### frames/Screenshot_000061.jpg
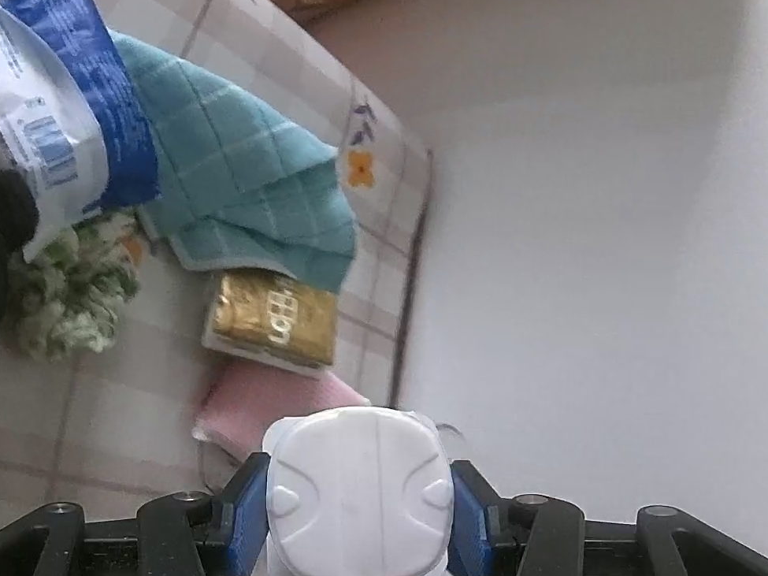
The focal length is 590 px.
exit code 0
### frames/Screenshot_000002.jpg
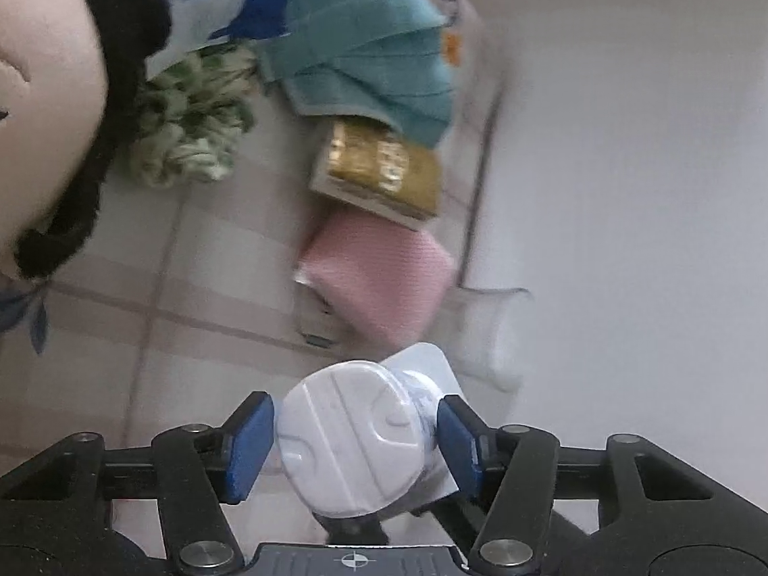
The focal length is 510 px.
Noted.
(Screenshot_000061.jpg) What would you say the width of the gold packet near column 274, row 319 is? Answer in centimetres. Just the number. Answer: 5.1
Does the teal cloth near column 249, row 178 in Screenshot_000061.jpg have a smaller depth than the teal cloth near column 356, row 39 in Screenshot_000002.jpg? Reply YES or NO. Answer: NO
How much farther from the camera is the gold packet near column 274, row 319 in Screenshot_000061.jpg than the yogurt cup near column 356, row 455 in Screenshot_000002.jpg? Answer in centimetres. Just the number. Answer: 20.0
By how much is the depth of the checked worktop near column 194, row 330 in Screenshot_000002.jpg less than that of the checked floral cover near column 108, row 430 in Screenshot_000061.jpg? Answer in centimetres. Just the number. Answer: 4.1
